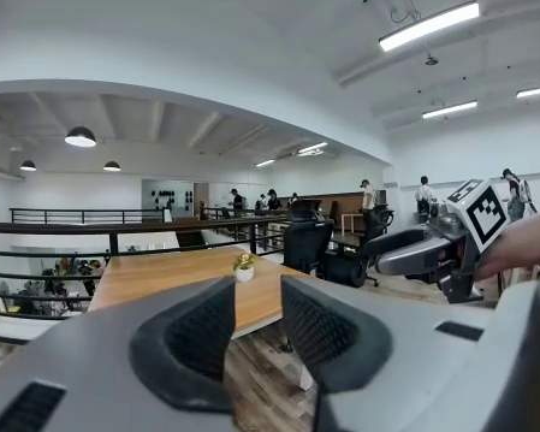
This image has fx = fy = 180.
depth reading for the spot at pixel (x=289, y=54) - 7 feet.
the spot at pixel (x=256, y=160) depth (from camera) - 19 feet.
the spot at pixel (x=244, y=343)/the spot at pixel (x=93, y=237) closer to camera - The spot at pixel (x=244, y=343).
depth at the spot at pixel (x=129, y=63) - 3 feet.
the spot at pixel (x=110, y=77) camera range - 3 feet.
